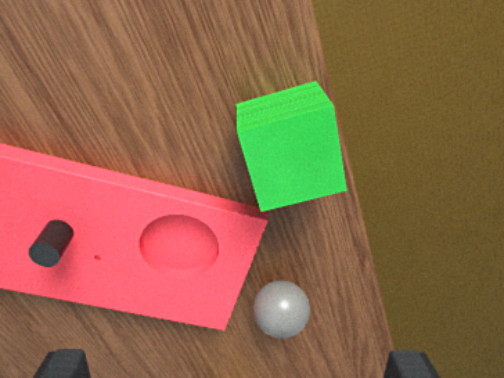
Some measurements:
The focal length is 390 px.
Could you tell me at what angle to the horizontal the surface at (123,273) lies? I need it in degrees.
0 deg
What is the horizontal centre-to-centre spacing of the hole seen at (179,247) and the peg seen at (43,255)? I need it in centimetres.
7.5 cm
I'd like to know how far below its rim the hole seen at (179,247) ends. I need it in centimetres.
0.9 cm
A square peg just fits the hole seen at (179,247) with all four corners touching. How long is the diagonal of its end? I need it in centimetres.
5.1 cm
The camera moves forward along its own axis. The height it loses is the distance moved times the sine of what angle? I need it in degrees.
62 deg
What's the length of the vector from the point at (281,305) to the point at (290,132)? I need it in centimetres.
12.4 cm
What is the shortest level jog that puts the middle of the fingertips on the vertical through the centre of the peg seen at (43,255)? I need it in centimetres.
11.3 cm
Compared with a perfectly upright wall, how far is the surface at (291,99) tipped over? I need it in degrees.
0 deg
